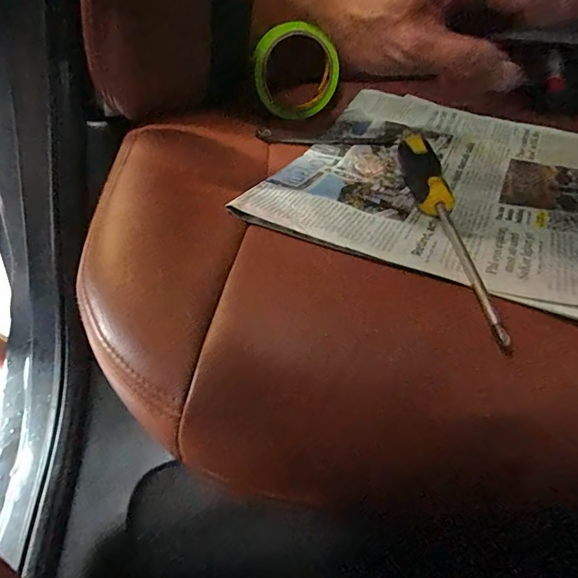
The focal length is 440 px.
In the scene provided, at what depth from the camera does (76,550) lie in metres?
0.385

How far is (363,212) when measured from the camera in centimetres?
34.4

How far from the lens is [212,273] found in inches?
11.58

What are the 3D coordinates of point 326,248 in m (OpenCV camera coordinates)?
(0.026, -0.029, 0.307)

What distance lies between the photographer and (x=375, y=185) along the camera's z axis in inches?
15.42

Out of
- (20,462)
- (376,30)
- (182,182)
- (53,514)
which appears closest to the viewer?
(376,30)

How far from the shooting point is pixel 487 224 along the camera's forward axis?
1.113 feet

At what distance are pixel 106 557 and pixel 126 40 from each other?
1.576 ft

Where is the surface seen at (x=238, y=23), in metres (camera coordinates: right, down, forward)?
(-0.053, -0.280, 0.455)

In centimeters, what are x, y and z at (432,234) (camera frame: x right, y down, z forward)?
(10.4, -4.0, 32.4)

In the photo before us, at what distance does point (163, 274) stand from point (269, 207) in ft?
0.313

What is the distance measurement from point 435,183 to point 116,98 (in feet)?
1.030

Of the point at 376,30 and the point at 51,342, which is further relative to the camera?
the point at 51,342

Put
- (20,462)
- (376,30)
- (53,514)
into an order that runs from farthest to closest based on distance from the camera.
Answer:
1. (20,462)
2. (53,514)
3. (376,30)

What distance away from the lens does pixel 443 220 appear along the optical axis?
329mm

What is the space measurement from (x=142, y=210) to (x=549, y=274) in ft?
0.947

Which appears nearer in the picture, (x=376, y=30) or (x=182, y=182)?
(x=376, y=30)

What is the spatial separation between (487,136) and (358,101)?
0.145m

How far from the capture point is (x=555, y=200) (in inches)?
14.67

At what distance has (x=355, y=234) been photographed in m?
0.313

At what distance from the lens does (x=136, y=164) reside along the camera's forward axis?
1.230 feet

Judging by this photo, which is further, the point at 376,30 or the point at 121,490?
the point at 121,490

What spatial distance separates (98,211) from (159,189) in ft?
0.167
